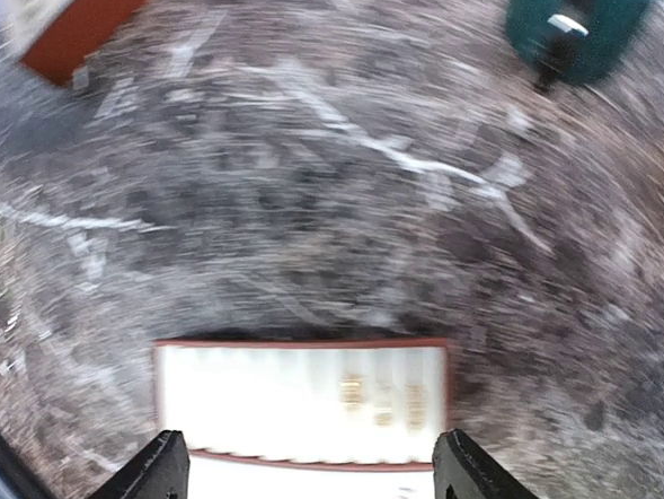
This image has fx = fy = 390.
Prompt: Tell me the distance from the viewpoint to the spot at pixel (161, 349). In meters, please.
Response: 0.192

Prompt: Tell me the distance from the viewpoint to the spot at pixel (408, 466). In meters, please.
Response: 0.158

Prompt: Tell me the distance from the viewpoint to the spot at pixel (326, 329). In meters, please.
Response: 0.199

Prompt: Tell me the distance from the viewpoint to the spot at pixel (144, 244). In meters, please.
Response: 0.231

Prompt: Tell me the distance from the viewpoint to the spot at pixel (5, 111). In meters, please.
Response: 0.308

